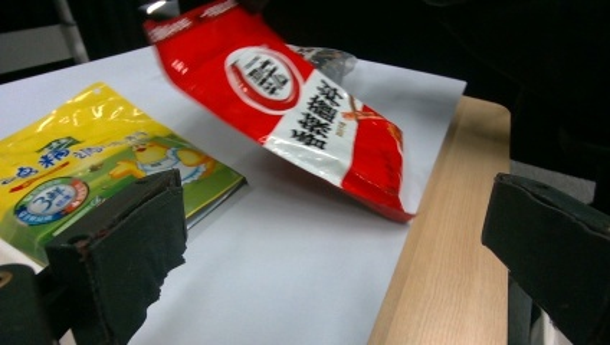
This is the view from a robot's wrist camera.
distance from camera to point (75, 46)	151 cm
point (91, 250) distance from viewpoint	5 cm
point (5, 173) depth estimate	23 cm
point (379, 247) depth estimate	22 cm
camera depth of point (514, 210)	8 cm
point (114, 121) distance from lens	30 cm
